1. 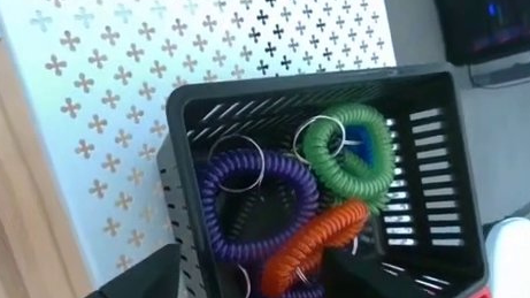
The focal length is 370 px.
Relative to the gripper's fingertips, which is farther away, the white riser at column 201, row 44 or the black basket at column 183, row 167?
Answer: the white riser
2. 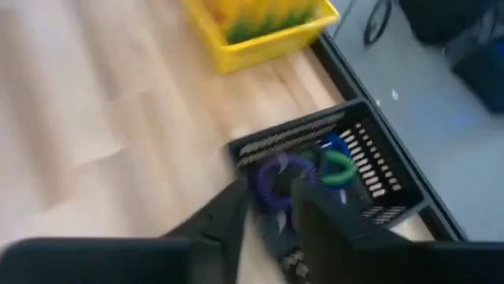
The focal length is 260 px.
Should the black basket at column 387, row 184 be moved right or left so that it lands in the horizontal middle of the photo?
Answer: left
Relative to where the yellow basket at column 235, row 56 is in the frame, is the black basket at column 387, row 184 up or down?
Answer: down
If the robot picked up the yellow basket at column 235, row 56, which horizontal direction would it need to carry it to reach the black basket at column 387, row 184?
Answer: right
